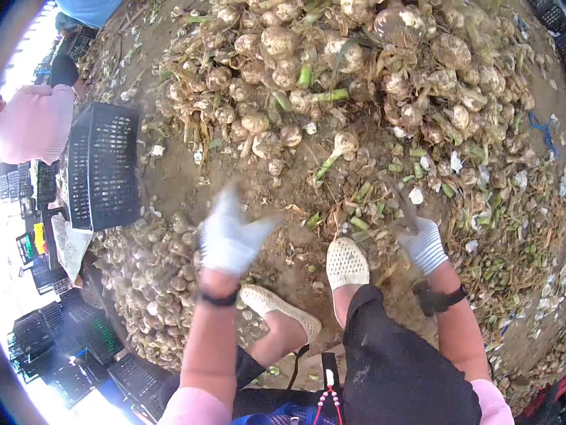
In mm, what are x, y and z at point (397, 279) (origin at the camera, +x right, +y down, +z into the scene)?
(264, 158, 438)

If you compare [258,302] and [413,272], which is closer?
[413,272]

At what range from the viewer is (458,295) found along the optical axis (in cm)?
25.0

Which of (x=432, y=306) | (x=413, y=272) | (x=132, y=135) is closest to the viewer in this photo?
(x=432, y=306)

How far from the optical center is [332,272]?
0.449 metres

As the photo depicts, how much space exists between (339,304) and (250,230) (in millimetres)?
279

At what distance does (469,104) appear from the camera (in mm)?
233

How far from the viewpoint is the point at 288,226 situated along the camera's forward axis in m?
0.517

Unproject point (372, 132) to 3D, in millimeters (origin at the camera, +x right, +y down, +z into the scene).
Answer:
(191, -175, 421)

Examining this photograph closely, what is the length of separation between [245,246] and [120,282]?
0.634m

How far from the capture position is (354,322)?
0.961 feet

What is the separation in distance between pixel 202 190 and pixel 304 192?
0.300 metres

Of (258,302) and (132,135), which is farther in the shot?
(132,135)

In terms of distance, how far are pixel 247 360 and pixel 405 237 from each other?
1.366 feet

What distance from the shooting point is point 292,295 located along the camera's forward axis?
0.544 meters

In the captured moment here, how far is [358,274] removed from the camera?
0.438 m

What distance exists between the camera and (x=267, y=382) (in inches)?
26.66

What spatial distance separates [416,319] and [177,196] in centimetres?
78.4

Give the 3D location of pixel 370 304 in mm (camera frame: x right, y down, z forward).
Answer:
(130, 139, 288)

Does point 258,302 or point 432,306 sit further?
point 258,302

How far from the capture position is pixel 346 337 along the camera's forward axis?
29.7 centimetres

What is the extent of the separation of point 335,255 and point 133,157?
2.530 ft

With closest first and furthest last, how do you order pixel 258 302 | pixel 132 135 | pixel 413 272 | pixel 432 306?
pixel 432 306 → pixel 413 272 → pixel 258 302 → pixel 132 135
